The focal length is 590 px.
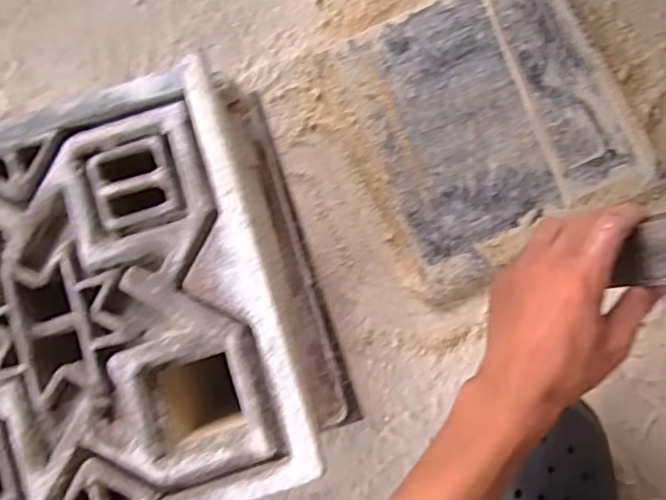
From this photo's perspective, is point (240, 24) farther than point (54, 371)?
Yes

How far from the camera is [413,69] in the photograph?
54.0 cm

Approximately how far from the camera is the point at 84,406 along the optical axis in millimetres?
329

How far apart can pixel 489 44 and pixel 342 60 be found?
0.460ft

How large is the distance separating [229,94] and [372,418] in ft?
1.068

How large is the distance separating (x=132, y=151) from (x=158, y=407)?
0.136 metres

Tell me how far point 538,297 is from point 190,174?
21.6 centimetres

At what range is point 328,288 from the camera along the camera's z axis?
1.835ft

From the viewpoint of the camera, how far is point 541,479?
18.48 inches

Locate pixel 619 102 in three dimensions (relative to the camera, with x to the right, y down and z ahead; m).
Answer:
(0.271, -0.139, 0.523)

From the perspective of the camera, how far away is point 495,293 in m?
0.388

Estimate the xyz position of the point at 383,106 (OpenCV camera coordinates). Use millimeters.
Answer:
(48, -134, 540)

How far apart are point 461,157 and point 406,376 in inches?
8.14

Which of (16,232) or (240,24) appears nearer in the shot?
(16,232)

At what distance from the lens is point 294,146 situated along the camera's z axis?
1.842ft

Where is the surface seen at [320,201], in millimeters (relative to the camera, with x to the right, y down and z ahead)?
(-10, -47, 561)

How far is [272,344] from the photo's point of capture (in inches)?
12.42

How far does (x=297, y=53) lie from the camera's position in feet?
1.846

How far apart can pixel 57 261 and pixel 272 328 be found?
4.66 inches

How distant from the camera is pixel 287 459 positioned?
1.035 ft

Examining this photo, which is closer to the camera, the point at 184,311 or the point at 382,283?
the point at 184,311
